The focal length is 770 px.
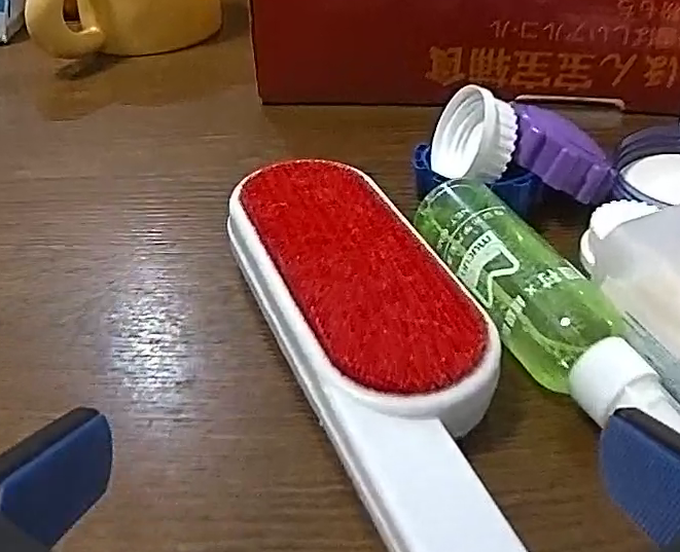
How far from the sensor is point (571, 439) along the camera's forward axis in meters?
0.210

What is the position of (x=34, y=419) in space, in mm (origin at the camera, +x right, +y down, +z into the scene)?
(-94, 45, 221)

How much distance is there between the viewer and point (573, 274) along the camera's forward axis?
22.2 cm

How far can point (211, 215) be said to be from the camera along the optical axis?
1.016 ft

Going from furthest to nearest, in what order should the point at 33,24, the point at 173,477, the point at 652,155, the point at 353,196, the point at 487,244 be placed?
the point at 33,24 > the point at 652,155 > the point at 353,196 > the point at 487,244 > the point at 173,477

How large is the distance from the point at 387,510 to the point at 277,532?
34mm

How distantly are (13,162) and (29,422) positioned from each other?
18.0 cm

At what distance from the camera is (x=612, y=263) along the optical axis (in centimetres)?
22.6

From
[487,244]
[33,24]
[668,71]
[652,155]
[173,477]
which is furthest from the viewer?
[33,24]

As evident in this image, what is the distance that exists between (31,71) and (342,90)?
212 millimetres

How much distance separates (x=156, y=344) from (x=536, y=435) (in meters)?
0.124

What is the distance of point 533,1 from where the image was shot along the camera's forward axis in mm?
341

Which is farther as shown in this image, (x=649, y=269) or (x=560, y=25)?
(x=560, y=25)

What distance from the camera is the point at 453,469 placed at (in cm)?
18.2

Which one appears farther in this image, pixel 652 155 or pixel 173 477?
pixel 652 155

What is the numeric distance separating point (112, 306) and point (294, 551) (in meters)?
0.119

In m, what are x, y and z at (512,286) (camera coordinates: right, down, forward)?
(0.051, 0.003, 0.226)

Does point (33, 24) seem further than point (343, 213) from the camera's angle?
Yes

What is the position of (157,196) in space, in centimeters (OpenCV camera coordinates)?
(-7.8, -3.3, 32.3)

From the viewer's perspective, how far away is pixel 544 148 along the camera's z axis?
11.14 inches

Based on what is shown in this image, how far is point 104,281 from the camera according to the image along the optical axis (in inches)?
10.87

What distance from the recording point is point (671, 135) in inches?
12.84

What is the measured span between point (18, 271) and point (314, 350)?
0.461 ft
